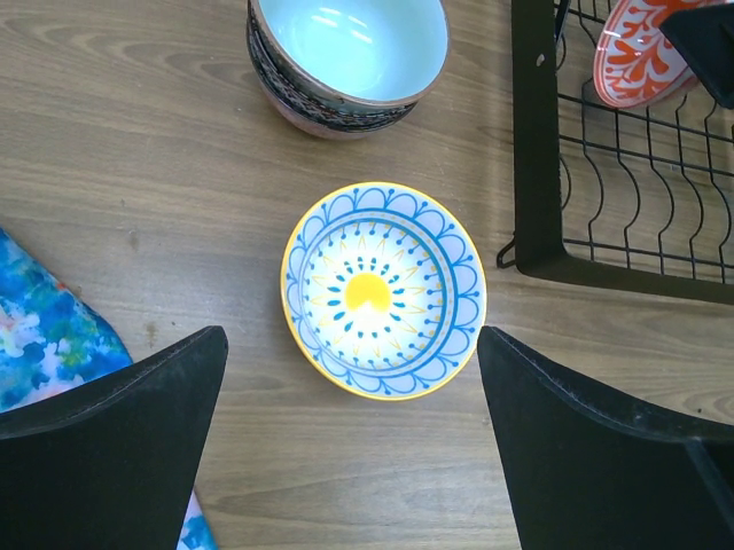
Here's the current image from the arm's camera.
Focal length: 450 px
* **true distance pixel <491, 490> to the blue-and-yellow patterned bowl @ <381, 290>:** 0.163 m
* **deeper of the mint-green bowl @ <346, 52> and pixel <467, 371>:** Pixel <467, 371>
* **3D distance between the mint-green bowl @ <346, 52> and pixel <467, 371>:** 0.231 m
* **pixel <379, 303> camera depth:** 0.292 m
